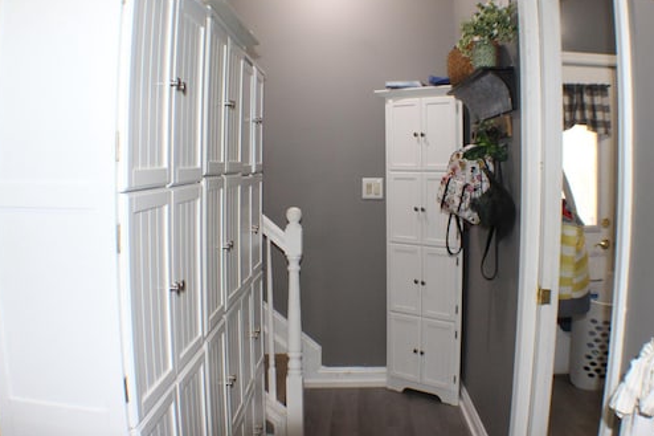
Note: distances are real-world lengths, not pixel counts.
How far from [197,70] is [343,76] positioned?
1712 millimetres

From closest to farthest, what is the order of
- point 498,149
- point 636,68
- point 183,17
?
point 636,68 < point 183,17 < point 498,149

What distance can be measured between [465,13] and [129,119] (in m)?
2.23

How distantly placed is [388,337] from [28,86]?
7.91 ft

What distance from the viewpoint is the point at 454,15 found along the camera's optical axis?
2761 mm

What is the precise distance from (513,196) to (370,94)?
1.38 m

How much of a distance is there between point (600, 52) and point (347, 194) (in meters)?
1.92

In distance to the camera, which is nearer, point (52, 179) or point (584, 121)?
point (52, 179)

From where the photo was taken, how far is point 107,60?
94 cm

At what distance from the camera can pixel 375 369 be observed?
3057mm

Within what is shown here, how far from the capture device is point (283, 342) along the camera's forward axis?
2967mm

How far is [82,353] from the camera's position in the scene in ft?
3.31

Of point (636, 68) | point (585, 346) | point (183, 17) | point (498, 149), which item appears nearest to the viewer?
point (636, 68)

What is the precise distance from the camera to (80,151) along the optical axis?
3.14 ft

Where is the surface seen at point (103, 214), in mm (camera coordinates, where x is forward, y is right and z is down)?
(950, -487, -9)

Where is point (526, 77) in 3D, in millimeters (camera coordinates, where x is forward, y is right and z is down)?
(1616, 777, -547)

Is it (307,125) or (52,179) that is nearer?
(52,179)

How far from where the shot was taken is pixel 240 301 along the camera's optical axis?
185cm

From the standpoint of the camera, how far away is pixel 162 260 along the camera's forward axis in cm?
114

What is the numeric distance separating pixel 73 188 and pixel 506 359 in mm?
1865

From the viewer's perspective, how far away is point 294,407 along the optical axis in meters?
2.31

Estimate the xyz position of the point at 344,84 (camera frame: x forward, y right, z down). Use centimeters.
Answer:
(290, 13, -92)

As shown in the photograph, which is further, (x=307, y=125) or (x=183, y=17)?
(x=307, y=125)
